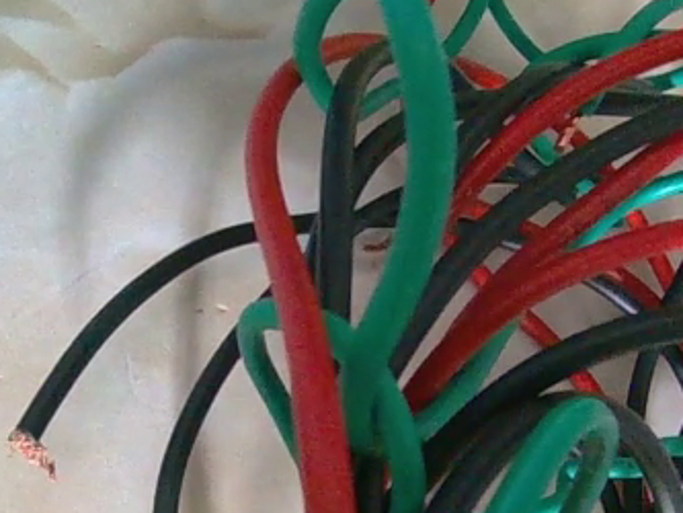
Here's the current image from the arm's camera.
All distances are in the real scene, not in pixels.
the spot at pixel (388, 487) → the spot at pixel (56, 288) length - 65 mm
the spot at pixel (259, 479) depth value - 116 mm
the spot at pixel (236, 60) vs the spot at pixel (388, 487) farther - the spot at pixel (236, 60)
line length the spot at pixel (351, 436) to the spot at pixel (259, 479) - 51 mm
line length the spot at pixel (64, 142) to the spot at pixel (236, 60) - 32 mm
